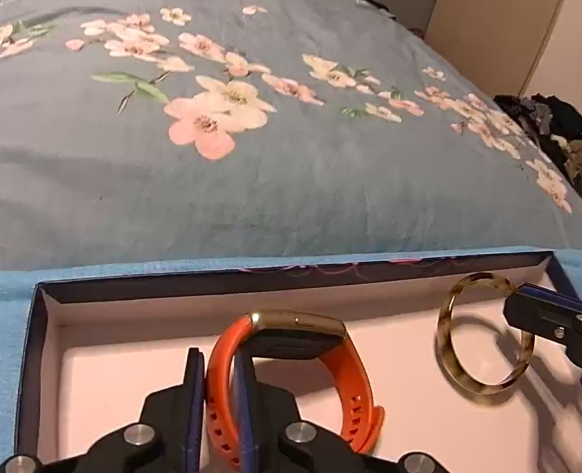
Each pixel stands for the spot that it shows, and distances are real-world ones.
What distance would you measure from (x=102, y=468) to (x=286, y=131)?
37.4 cm

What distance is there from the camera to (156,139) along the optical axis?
321 mm

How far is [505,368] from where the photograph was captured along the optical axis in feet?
0.606

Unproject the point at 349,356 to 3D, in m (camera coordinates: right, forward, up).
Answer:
(0.024, 0.143, -0.045)

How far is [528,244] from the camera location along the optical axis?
437 mm

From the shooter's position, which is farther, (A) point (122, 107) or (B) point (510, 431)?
(A) point (122, 107)

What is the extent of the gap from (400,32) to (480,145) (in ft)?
1.933

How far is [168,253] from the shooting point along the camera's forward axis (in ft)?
0.986

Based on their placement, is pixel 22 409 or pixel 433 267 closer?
pixel 22 409

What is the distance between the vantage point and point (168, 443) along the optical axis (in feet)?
0.224

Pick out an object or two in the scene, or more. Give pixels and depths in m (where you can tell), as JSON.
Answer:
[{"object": "quilt", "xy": [212, 136], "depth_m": 0.348}, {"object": "tortoiseshell bangle", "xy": [444, 350]}, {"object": "orange watch band", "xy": [349, 389]}, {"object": "box", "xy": [36, 357], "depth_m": 0.106}]

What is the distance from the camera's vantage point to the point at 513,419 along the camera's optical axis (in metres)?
0.165

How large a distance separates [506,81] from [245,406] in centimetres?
215.0

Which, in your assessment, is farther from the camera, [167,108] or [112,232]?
[167,108]

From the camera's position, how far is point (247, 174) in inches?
13.29

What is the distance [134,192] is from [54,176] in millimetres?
71

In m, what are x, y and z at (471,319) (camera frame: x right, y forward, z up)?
(0.105, 0.202, -0.045)

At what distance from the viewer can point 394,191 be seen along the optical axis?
1.284ft
